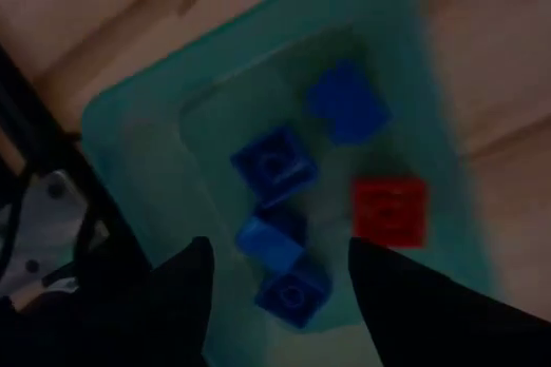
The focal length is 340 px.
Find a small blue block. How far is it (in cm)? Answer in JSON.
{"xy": [270, 238], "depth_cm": 17.6}
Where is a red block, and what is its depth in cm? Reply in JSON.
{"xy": [388, 199], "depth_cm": 16.5}
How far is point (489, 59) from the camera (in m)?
0.157
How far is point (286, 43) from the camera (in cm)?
17.1
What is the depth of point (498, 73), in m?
0.158
